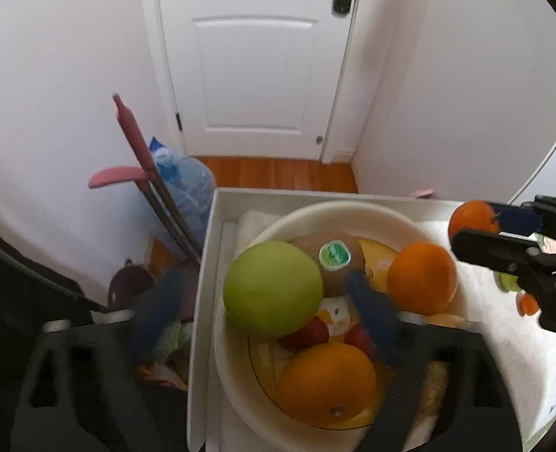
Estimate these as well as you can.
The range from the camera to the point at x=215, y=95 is 0.916 m.
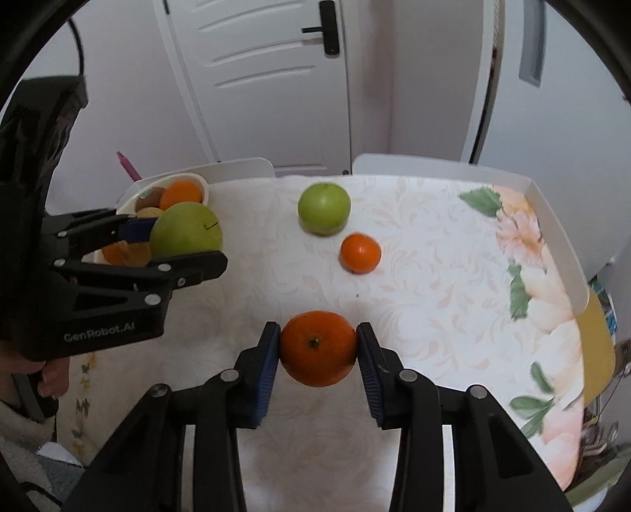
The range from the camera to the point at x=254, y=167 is 0.293 m.
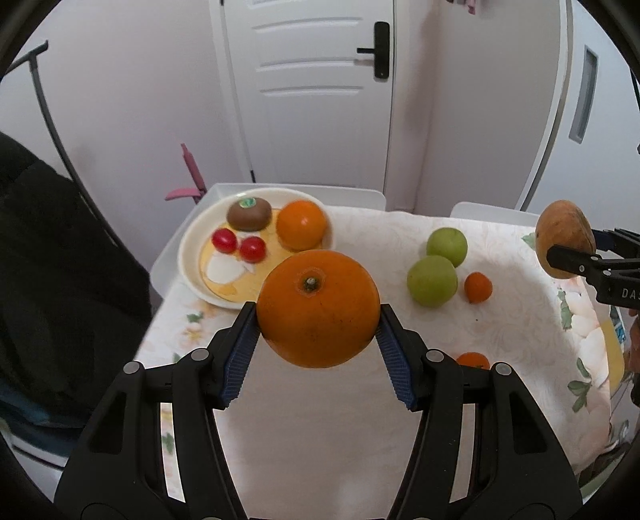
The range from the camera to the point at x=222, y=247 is 0.289 m.
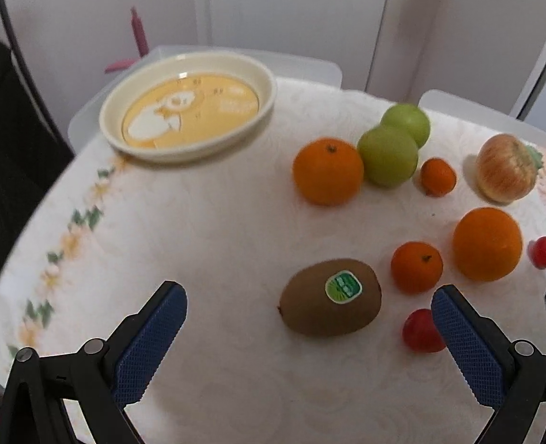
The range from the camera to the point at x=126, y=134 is 0.275 m.
